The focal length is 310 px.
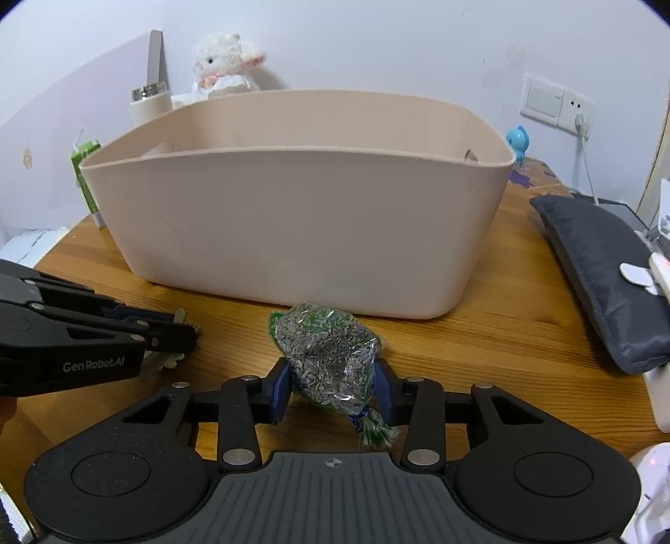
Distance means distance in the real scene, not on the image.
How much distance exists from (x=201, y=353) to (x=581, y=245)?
12.92 inches

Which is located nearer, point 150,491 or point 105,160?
point 150,491

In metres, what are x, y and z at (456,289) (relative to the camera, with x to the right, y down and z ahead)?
(0.075, -0.002, 0.180)

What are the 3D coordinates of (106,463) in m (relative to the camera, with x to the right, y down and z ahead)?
(-0.047, 0.035, 0.045)

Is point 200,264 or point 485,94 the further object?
point 485,94

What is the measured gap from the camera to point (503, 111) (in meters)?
0.469

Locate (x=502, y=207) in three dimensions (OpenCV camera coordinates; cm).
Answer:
(21.0, -10.6, 33.6)

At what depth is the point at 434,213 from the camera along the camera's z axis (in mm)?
136

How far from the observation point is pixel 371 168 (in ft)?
0.406

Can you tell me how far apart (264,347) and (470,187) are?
151mm

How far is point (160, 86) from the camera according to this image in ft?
1.068

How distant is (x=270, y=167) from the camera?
5.12 inches

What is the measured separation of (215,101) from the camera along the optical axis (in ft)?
0.934

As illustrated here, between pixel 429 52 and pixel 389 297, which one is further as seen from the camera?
pixel 429 52

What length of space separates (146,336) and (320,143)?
262mm

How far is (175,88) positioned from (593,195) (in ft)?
3.337

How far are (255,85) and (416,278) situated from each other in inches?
21.66

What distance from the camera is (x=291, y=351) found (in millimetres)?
132

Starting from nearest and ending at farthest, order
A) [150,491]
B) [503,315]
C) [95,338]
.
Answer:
[150,491] → [95,338] → [503,315]

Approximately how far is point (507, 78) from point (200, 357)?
65.5cm

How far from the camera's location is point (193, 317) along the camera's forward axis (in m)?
0.213

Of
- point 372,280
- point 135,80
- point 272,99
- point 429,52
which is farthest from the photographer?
point 135,80

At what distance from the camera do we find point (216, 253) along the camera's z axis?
18.0cm
